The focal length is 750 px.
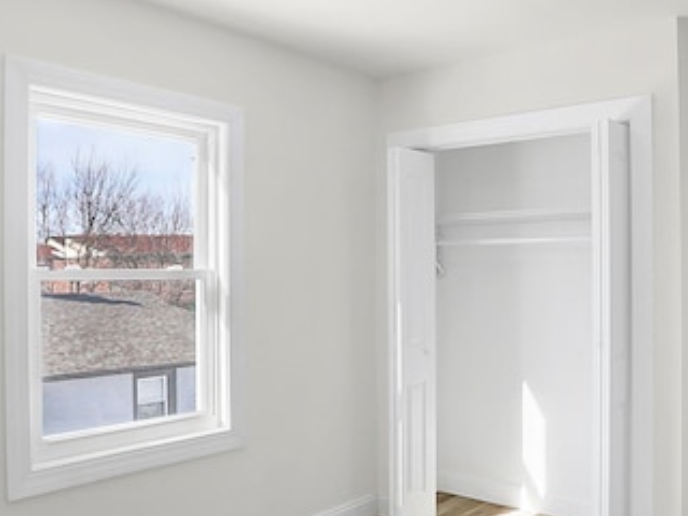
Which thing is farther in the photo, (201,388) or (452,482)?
(452,482)

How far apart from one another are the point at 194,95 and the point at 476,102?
4.77ft

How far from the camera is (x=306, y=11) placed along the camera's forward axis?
3.25 meters

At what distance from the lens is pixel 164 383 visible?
3330 millimetres

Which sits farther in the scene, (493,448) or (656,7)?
(493,448)

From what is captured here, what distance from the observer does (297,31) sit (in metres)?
3.51

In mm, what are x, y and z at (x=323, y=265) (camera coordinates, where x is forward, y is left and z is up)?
(3955, 105, -44)

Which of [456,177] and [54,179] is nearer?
[54,179]

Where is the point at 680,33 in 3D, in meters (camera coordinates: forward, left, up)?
(3.26, -1.47, 0.98)

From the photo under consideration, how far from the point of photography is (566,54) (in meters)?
3.56

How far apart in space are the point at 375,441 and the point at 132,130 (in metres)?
2.20

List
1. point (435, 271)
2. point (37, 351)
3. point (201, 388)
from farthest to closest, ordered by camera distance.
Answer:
point (435, 271), point (201, 388), point (37, 351)

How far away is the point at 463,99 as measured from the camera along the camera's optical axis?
12.9ft

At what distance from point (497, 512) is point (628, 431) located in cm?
126

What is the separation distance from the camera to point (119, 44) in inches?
121

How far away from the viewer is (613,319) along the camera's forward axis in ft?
10.5

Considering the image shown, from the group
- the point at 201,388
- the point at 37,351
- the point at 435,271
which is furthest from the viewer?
the point at 435,271

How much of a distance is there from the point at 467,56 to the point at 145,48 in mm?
1634

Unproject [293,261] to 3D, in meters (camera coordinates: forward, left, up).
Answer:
(3.79, 0.25, -0.02)

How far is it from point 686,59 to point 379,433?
251 centimetres

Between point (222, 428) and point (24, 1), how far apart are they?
193 centimetres

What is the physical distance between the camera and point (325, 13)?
3.28 metres

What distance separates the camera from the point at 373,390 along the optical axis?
4261 millimetres
